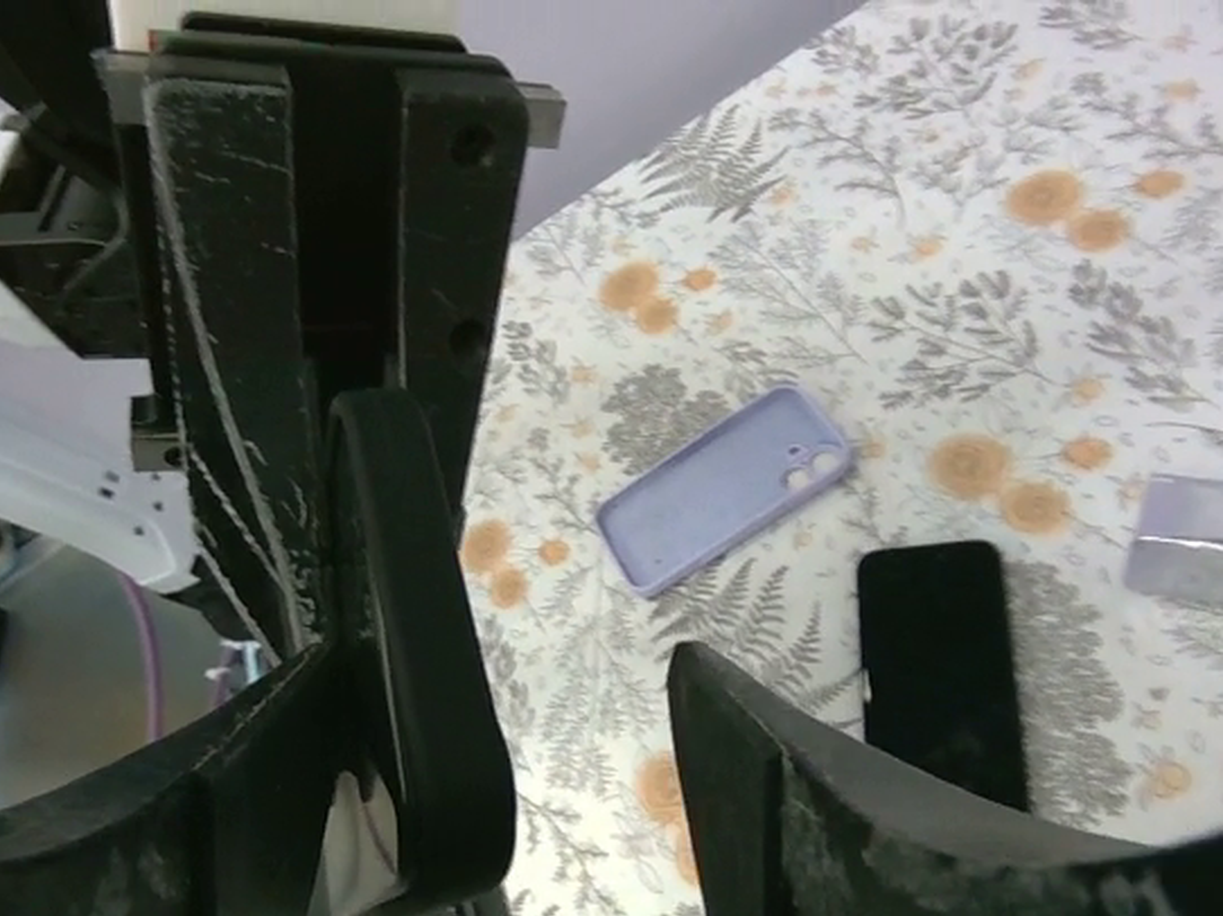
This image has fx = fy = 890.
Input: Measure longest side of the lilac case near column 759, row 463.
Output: 152 millimeters, roughly.
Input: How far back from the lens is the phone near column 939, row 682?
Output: 435 millimeters or so.
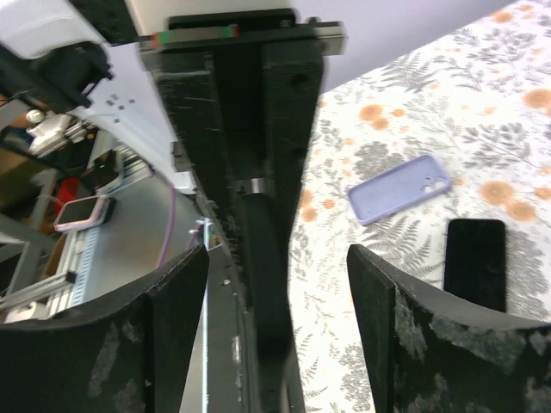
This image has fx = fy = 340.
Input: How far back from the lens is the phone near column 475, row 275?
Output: 425 millimeters or so.
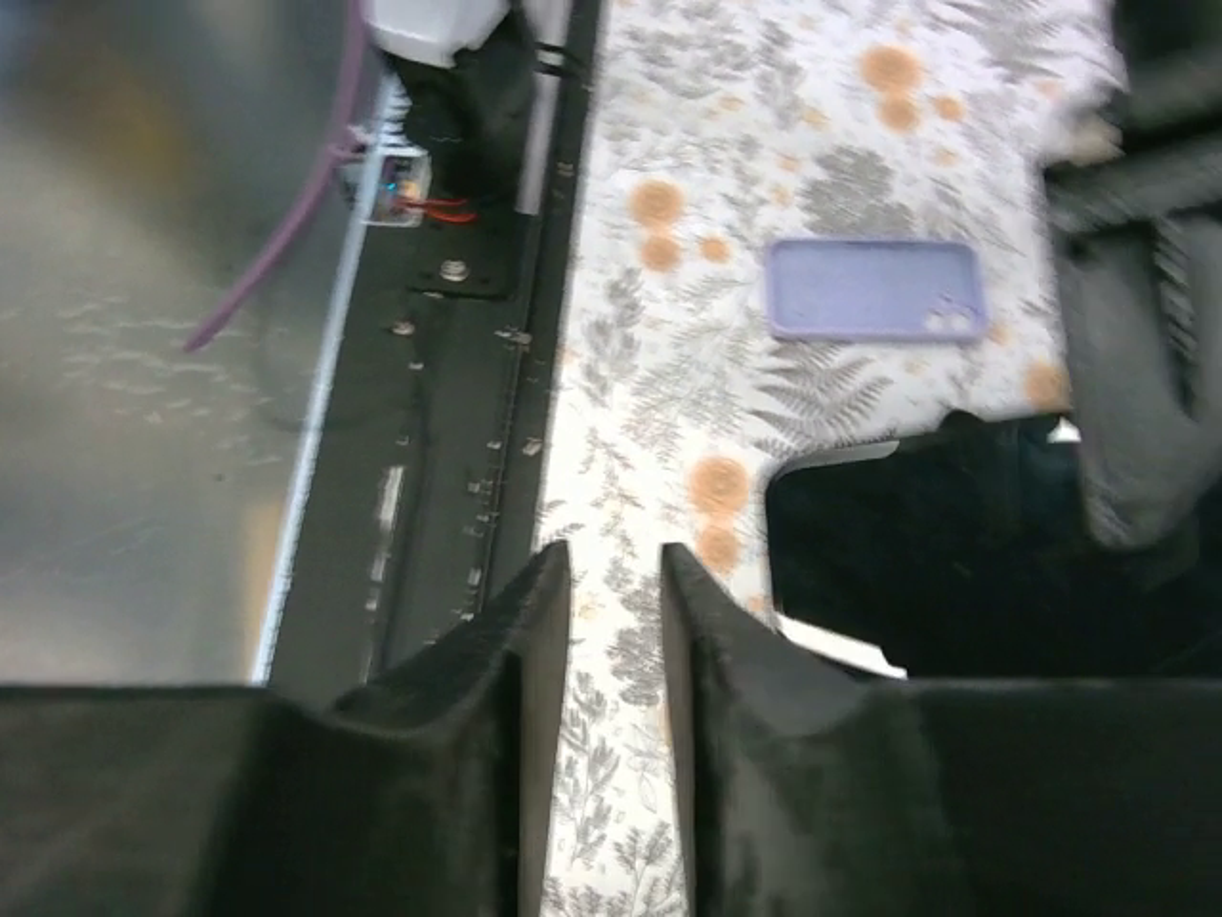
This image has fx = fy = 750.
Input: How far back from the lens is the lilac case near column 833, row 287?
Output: 521 millimeters or so.
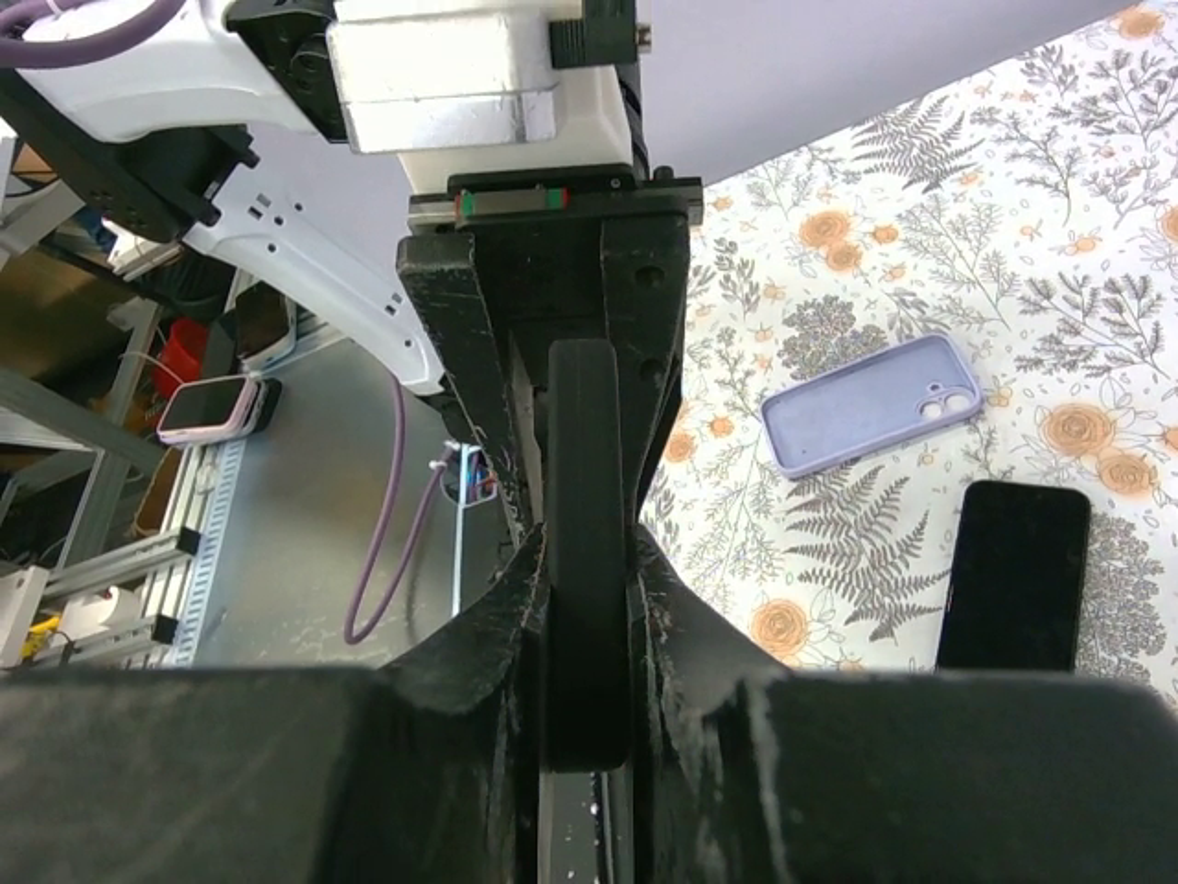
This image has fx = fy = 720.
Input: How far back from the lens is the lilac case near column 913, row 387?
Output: 536 millimeters or so.
